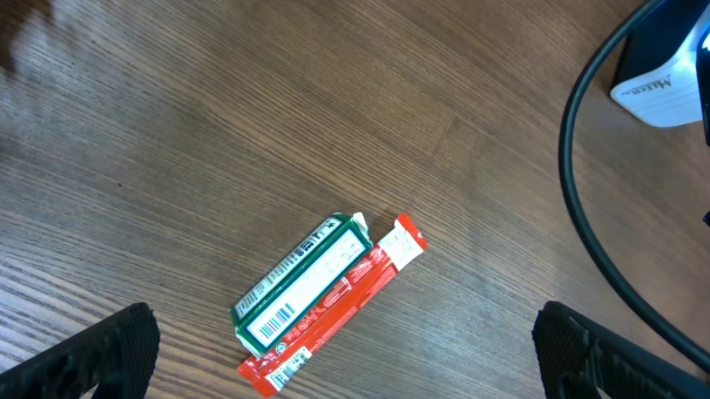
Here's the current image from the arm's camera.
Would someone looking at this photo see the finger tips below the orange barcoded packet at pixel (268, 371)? No
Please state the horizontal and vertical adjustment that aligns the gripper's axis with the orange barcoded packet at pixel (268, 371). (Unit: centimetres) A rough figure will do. Left: 5 centimetres, down: 14 centimetres
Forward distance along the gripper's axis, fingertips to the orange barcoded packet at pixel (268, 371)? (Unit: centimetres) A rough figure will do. 10 centimetres
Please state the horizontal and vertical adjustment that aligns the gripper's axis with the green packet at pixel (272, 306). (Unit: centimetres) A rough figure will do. Left: 4 centimetres, down: 9 centimetres
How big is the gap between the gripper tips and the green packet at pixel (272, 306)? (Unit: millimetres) 136 millimetres
